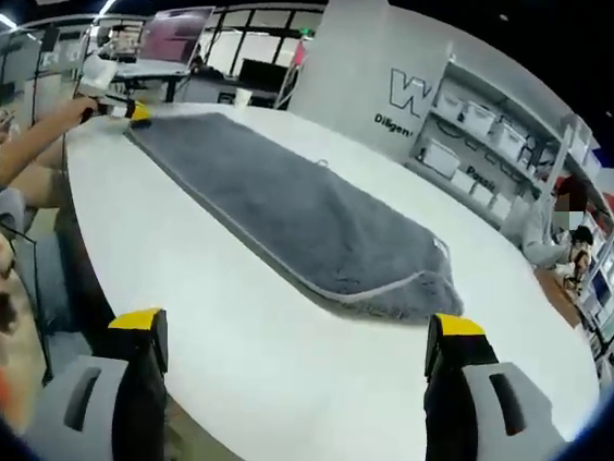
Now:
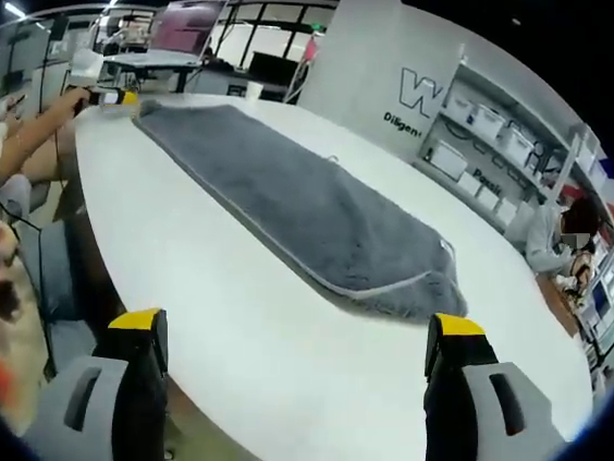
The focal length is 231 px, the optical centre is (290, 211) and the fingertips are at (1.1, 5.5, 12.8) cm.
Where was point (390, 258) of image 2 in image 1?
[382, 259]
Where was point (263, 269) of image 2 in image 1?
[253, 276]
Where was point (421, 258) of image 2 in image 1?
[415, 259]
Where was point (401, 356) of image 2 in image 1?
[396, 356]
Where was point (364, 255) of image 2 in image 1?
[354, 257]
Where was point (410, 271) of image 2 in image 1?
[403, 272]
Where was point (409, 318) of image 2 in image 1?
[403, 320]
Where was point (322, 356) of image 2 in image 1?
[314, 361]
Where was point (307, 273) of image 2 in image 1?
[296, 278]
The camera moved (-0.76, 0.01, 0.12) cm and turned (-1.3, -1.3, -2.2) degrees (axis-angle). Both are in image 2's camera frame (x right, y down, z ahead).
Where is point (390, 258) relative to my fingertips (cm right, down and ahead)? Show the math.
Match in image 1: (382, 259)
Lens distortion: small
With the camera's turn undone = (382, 259) rotated by (1.3, 1.3, 2.2) degrees = (386, 258)
Disparity in x = 386 - 390 = -4 px, too small to triangulate
Estimated depth ≈ 27.9 cm
Right of the camera ≈ 13.1 cm
Down from the camera ≈ 6.3 cm
Offset = (right, down, depth) - fingertips = (13.1, 6.3, 27.9) - (1.1, 5.5, 12.8) = (12.0, 0.8, 15.1) cm
Between the fingers? no
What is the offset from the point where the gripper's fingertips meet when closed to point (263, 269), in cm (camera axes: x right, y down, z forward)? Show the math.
Match in image 1: (253, 276)
Lens distortion: small
With the camera's turn undone = (253, 276) rotated by (1.3, 1.3, 2.2) degrees = (256, 269)
Disparity in x = 256 - 263 = -7 px, too small to triangulate
Estimated depth ≈ 21.1 cm
Right of the camera ≈ -2.5 cm
Down from the camera ≈ 5.5 cm
Offset = (right, down, depth) - fingertips = (-2.5, 5.5, 21.1) - (1.1, 5.5, 12.8) = (-3.6, 0.0, 8.3) cm
Between the fingers? no
